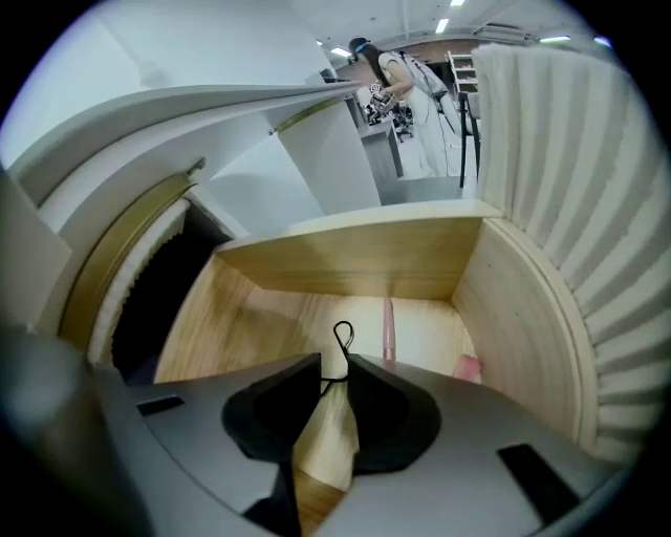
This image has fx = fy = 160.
[request] What is the depth value of the surface at (237, 230)? (in cm) Leave out the unit.
[reply] 19.1
[request] In this image, is the spot seen at (343, 338) over 10 cm away from the camera?
[reply] yes
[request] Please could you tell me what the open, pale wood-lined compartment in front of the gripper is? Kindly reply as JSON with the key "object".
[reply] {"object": "drawer"}
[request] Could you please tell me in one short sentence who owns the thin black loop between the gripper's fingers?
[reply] I can't tell from the photo who owns it.
[request] By how much does the camera's distance to the surface at (236, 270) exceed its distance to the surface at (325, 330)? (in cm) Leave out the unit.
[reply] 3.7
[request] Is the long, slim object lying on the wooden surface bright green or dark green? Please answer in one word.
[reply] Pink
[request] Depth comparison between the surface at (334, 207) and the pink pen seen at (388, 327): which is farther?
[reply] surface at (334, 207)
